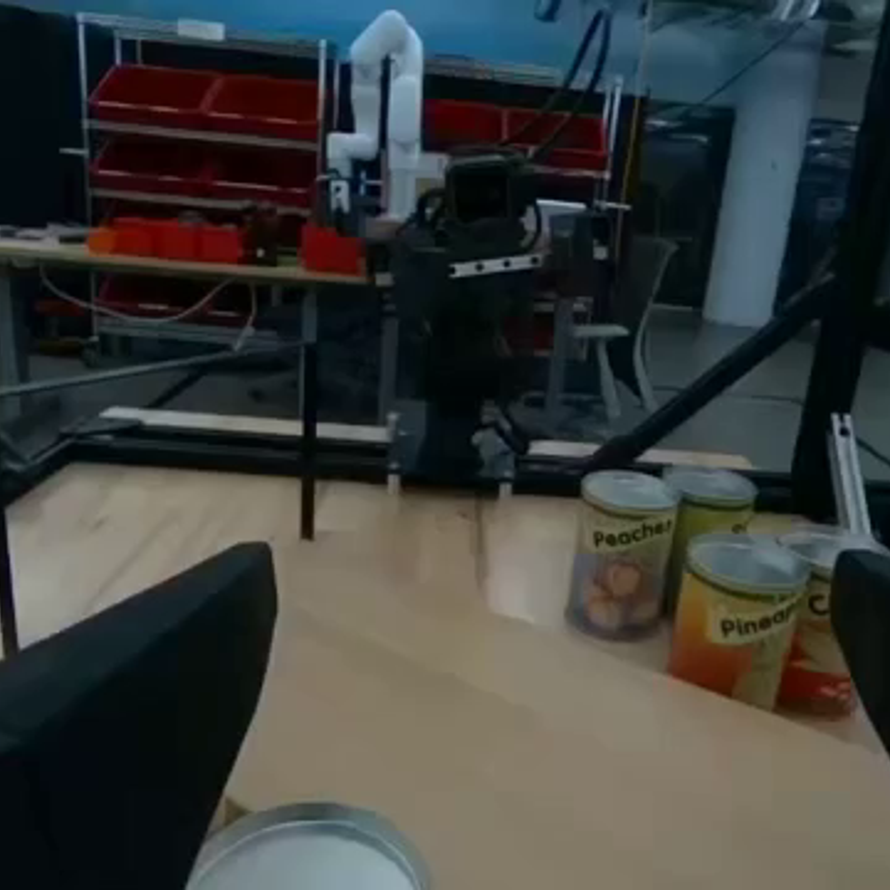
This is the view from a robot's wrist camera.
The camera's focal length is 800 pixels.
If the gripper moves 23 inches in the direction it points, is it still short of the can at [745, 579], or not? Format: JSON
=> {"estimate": false}
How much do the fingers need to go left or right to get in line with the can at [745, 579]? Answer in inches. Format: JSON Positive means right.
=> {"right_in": 4.8}
